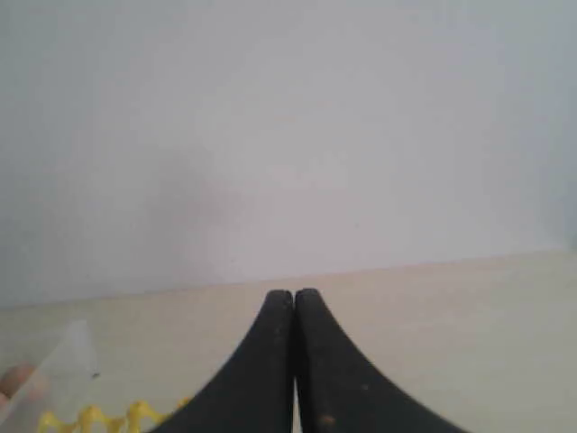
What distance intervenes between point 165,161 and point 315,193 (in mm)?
231

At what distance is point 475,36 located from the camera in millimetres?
615

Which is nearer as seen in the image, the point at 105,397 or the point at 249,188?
the point at 105,397

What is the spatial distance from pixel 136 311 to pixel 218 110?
337mm

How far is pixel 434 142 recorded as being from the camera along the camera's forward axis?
2.168ft

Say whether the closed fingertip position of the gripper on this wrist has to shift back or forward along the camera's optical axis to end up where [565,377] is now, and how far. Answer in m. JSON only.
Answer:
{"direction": "forward", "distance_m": 0.332}

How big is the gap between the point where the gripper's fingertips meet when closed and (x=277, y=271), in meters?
0.615

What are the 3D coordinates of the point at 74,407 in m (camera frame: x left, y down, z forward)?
(0.238, 0.234, 0.503)

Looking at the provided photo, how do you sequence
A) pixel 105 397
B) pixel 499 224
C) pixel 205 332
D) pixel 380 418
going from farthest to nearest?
1. pixel 499 224
2. pixel 205 332
3. pixel 105 397
4. pixel 380 418

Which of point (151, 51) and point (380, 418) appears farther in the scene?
point (151, 51)

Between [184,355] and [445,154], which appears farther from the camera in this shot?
[445,154]

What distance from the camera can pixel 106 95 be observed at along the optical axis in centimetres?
63.8

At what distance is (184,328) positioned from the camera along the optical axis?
63.3 cm

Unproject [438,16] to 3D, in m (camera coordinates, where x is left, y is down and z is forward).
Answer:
(-0.205, -0.246, 0.606)

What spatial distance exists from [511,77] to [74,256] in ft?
2.347

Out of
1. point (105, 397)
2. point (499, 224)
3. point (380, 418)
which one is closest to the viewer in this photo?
point (380, 418)

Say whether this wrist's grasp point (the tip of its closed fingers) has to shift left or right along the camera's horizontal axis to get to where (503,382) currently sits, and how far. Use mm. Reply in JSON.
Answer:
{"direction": "right", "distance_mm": 218}

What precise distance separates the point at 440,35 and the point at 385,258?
1.121 ft

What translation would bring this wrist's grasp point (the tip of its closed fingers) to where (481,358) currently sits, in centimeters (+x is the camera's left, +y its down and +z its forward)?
(-21.3, 14.3, 37.5)

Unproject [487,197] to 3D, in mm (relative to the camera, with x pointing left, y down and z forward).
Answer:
(-307, -2, 687)

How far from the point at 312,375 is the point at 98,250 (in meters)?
0.711

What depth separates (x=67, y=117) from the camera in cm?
64.9

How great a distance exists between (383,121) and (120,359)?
486 millimetres

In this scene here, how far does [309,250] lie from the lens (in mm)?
716

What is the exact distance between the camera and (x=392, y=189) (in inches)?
26.93

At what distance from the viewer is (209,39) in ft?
2.010

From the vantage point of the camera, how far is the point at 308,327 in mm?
94
